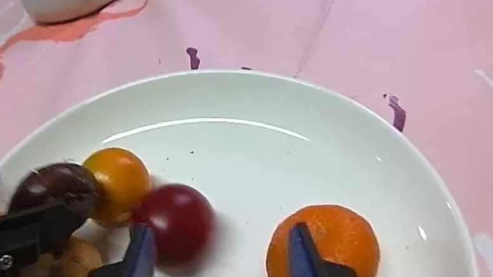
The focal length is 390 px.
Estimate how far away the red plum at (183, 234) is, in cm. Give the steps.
Actual size ≈ 3.8 cm
Opposite edges: (156, 188), (199, 261)
Apparent size = √((199 − 156)² + (261 − 188)²) = 85 px
Depth = focal length × actual size ÷ apparent size = 390 × 3.8 ÷ 85 = 17.4 cm
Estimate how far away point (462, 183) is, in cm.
19.5
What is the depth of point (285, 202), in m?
0.196
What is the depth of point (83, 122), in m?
0.230
